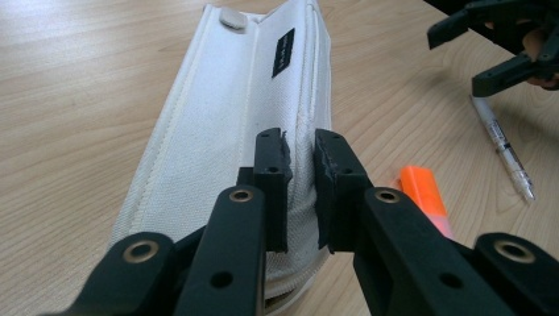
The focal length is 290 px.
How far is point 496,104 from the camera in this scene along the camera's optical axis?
1.103 feet

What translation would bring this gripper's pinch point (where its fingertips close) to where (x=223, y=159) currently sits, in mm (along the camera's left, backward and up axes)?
(45, -66, 5)

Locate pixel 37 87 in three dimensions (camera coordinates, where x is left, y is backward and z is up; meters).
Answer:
(0.162, -0.190, 0.047)

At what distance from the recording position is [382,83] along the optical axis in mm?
300

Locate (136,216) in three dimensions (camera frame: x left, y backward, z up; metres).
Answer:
(0.073, -0.147, -0.031)

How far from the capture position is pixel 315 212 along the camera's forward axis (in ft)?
0.343

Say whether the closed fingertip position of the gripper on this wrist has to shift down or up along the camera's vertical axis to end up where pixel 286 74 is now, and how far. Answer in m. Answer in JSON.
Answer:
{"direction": "up", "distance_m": 0.053}

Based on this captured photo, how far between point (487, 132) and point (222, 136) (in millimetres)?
276

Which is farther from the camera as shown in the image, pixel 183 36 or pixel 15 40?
pixel 183 36

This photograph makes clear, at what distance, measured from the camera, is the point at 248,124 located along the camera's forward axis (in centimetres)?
19.3

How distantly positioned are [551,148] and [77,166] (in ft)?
1.434

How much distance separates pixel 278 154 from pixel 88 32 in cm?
23.7

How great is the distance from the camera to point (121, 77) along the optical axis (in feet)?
0.704

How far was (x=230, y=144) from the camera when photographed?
18.8 centimetres

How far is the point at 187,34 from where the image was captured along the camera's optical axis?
267mm

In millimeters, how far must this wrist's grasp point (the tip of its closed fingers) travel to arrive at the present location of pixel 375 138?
151

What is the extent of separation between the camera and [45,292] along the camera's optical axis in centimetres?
12.6

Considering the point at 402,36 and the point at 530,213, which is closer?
the point at 530,213

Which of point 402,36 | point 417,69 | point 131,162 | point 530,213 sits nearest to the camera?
point 131,162

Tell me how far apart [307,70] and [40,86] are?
181mm

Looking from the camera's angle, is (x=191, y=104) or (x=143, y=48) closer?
(x=191, y=104)

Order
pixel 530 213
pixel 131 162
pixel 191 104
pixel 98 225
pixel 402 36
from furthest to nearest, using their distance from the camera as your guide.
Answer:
1. pixel 402 36
2. pixel 530 213
3. pixel 191 104
4. pixel 131 162
5. pixel 98 225

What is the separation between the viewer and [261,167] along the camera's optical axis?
85mm

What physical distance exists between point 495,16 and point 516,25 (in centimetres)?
2.1

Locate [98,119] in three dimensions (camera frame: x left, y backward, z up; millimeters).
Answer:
(119, -187, 25)

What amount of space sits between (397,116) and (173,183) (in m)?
0.211

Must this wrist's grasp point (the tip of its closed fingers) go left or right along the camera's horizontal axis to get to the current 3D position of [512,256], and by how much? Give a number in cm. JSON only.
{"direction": "right", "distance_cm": 3.7}
